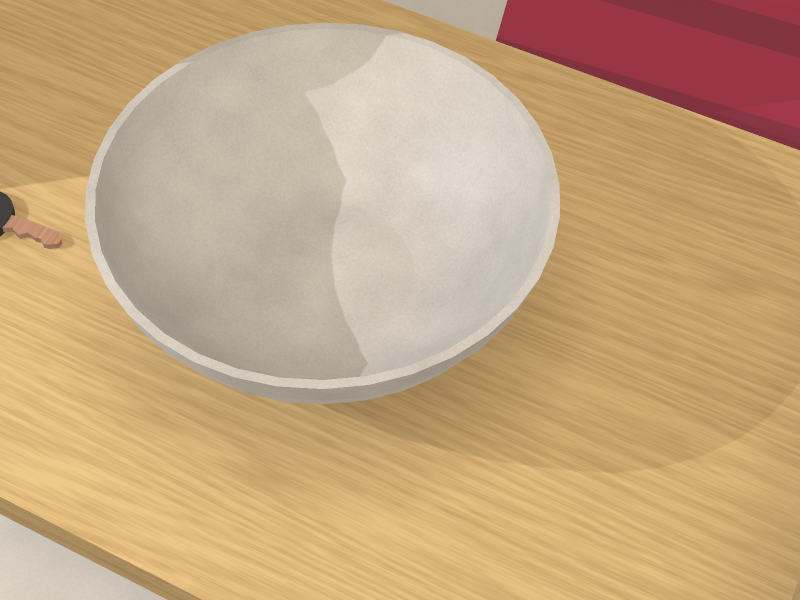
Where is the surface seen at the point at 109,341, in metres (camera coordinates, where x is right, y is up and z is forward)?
(-0.097, -0.014, 0.433)

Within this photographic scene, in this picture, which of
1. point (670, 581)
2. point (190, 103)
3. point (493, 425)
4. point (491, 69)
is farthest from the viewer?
point (491, 69)

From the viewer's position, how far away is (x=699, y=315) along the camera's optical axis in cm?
44.3

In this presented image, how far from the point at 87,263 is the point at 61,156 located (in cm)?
5.2

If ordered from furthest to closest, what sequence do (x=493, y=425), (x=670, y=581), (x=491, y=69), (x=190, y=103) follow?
(x=491, y=69), (x=190, y=103), (x=493, y=425), (x=670, y=581)

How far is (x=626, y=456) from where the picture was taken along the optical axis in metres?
0.41

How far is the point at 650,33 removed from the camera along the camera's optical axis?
0.55 meters

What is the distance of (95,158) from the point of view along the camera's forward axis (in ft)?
1.36

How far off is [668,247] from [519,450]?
0.328ft

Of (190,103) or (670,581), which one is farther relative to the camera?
(190,103)

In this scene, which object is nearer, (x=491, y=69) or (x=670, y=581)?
(x=670, y=581)

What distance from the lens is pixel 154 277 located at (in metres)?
0.42

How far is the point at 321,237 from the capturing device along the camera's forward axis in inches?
17.90

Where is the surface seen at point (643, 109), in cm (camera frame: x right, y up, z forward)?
(9.4, 7.3, 49.8)

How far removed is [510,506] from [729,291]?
115 millimetres

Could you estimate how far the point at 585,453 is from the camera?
412 millimetres

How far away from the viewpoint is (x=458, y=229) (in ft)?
1.48

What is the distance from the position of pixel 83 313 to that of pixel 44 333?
0.57 inches

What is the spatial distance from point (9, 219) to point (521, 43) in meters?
0.22

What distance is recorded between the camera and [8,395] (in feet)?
1.38

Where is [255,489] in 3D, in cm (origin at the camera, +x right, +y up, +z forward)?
(-4.5, -5.9, 40.2)

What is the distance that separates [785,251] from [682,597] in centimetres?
14.0
